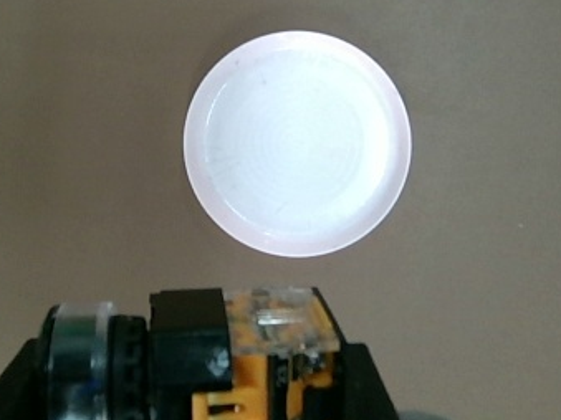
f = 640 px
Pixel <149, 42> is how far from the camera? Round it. It's roughly 53 cm from the lens.
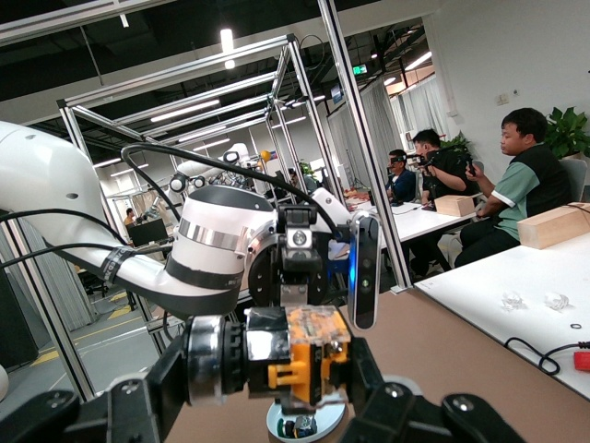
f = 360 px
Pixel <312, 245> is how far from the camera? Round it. It's roughly 27 cm from the lens.
